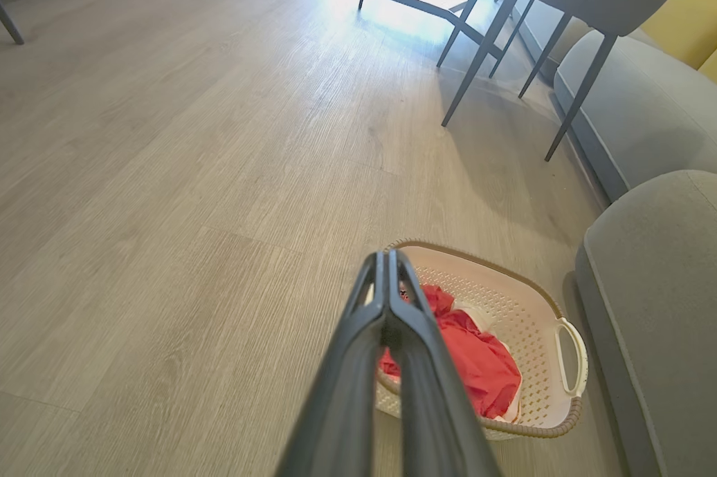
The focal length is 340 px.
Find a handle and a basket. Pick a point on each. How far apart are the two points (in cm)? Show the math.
Handle: at (565, 323), depth ~ 49.5 cm
Basket: at (524, 320), depth ~ 55.5 cm
Offset in the image plane ~ 3.9 cm
Depth offset = 55.5 - 49.5 = 6.0 cm
Total distance = sqrt(offset in the image plane**2 + depth offset**2) = sqrt(3.9**2 + 6.0**2) = 7.2 cm
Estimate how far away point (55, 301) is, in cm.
45.5
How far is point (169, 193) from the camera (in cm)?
63.8
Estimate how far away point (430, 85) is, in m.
1.307
